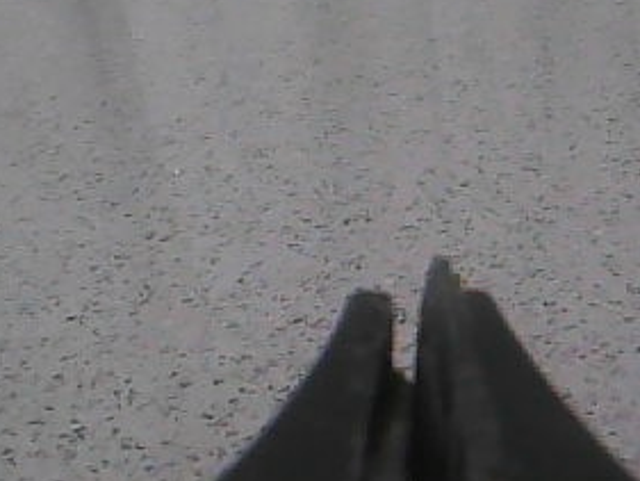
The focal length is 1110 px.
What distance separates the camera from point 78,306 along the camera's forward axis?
342 mm

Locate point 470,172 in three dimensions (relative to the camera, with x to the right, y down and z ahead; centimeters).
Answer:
(5.2, -2.4, 38.6)

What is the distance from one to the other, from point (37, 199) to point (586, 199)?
19.8cm

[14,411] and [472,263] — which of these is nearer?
[14,411]

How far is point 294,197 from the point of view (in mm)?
388

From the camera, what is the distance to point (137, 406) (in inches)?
11.44

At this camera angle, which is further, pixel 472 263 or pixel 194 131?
pixel 194 131

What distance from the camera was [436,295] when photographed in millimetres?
119

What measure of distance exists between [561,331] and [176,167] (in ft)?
0.620

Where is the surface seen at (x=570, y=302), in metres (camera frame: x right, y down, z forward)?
(0.068, 0.017, 0.303)

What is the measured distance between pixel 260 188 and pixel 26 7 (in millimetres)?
354

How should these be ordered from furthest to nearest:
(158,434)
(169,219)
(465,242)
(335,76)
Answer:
(335,76), (169,219), (465,242), (158,434)

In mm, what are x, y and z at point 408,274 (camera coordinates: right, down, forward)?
(26, 10, 328)

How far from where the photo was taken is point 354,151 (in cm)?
41.8

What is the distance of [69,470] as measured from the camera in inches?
10.73

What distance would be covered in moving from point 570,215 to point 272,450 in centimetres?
27.1

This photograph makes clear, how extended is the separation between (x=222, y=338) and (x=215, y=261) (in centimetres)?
4.5

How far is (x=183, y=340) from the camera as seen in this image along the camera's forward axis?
0.316 metres

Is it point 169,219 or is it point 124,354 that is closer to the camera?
point 124,354

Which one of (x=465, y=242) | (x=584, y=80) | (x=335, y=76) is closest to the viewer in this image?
(x=465, y=242)

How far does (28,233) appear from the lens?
394 millimetres

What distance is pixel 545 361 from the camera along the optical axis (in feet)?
0.918

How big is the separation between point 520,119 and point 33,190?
185 millimetres
